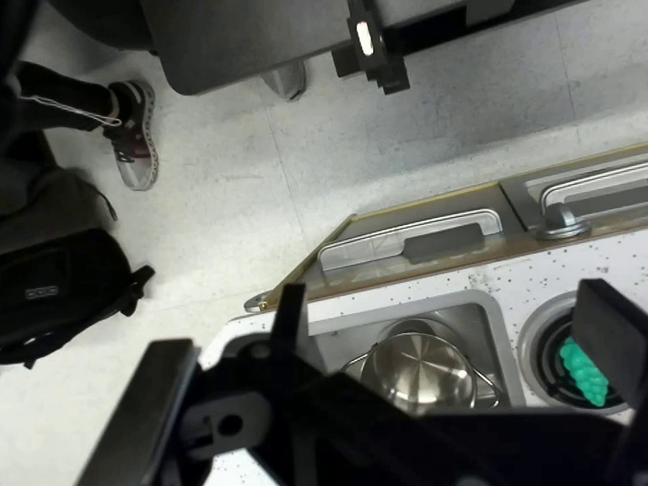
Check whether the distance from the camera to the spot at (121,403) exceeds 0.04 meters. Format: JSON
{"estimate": true}

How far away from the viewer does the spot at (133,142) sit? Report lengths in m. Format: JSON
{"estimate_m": 1.199}

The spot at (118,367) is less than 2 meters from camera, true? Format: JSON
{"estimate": true}

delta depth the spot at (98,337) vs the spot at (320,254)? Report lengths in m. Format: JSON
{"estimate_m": 0.686}

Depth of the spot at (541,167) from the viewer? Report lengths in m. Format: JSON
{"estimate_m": 0.961}

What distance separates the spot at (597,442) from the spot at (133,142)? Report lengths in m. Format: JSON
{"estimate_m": 1.249}

